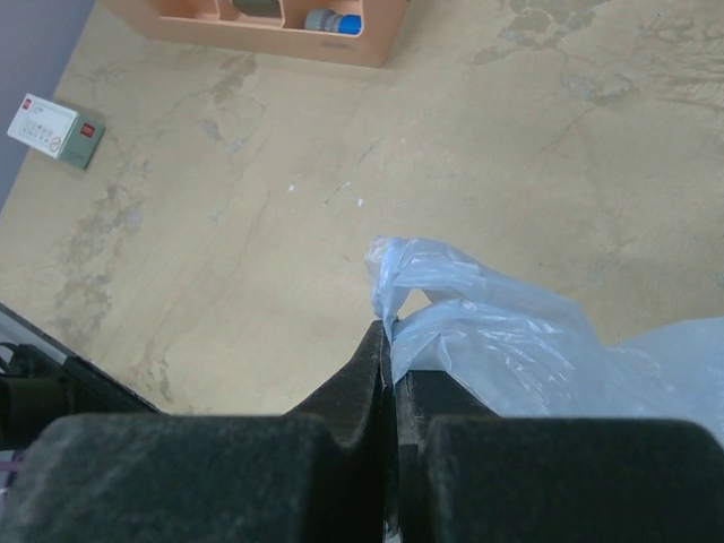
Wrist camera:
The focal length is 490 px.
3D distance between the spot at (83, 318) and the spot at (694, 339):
0.541 meters.
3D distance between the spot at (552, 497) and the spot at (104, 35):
0.738 meters.
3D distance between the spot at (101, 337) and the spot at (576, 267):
0.448 meters.
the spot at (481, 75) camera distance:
0.378 meters.
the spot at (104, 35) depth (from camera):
0.620 meters.
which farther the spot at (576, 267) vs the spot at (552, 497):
The spot at (576, 267).
